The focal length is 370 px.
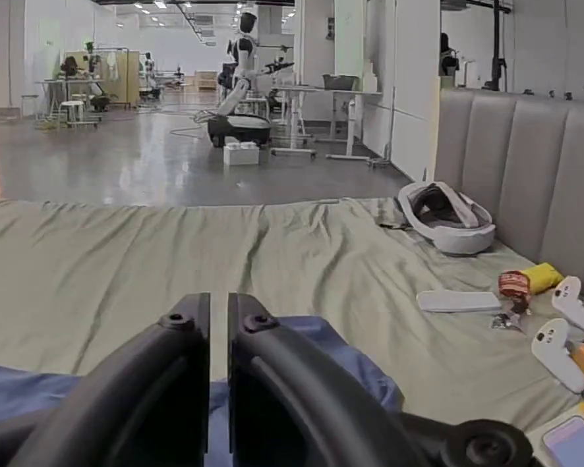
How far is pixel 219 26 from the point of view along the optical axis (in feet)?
19.89

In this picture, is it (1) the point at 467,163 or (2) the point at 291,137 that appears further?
(2) the point at 291,137

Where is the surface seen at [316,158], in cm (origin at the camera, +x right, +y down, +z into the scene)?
(27.2, -78.7, 395.4)

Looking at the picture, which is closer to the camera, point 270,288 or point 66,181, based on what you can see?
point 270,288

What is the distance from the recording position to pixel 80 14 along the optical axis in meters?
5.58

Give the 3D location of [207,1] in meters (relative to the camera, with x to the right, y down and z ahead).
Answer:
(-1.454, -4.223, 5.824)

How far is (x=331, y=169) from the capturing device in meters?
3.58

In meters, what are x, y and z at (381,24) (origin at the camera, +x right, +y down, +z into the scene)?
(1.016, -2.077, 3.420)

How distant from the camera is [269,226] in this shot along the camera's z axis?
36.36 inches

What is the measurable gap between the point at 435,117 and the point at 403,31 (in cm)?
236.6

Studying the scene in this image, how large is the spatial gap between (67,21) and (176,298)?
765.4 cm

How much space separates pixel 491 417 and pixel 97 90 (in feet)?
22.92

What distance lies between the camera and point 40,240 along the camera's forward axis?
0.71 metres

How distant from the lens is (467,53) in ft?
22.20

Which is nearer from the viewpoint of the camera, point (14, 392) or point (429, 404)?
point (14, 392)

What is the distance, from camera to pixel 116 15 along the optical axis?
5744mm

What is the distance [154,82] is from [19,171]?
377.4 centimetres

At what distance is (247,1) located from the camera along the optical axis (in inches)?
232.13

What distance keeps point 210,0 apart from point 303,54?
2.33 meters

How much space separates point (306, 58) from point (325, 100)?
80.8 centimetres

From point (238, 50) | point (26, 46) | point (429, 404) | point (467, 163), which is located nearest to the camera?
point (429, 404)

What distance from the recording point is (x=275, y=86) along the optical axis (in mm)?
4045

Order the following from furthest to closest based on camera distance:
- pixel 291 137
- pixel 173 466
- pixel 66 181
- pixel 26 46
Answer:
1. pixel 26 46
2. pixel 291 137
3. pixel 66 181
4. pixel 173 466
